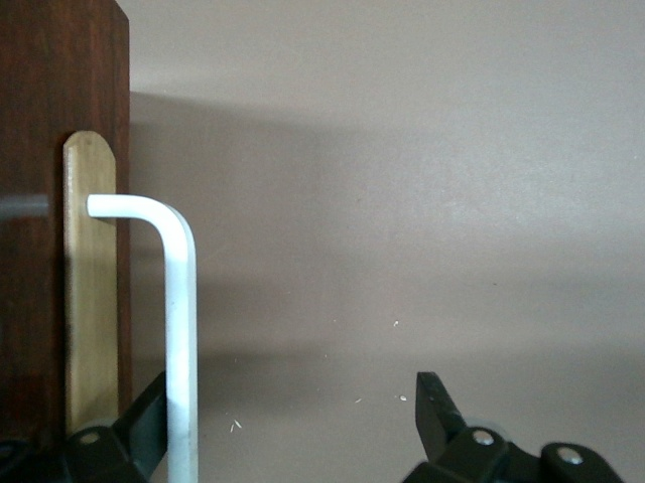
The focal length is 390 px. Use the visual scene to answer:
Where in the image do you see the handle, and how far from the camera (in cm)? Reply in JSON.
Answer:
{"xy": [180, 302], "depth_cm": 12.7}

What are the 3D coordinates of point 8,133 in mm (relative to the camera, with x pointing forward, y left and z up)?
(111, 91, 32)

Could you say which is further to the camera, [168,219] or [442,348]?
[442,348]

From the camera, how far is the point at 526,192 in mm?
279

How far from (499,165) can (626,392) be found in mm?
191

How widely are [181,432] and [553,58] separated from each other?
32.4 centimetres

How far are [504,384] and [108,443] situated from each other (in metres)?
0.264

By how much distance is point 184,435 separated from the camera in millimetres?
130

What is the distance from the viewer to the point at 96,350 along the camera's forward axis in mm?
137

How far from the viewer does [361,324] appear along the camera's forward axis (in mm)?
278

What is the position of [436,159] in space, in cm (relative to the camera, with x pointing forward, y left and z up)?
(27.7, -7.9, 6.1)

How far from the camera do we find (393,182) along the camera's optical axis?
277mm

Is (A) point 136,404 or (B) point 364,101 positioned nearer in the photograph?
(A) point 136,404

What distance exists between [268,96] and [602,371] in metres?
0.312

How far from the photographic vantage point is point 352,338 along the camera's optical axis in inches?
10.96

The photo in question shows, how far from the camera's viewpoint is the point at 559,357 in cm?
28.2

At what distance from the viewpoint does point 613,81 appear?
0.914 feet

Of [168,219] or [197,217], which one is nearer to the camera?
[168,219]
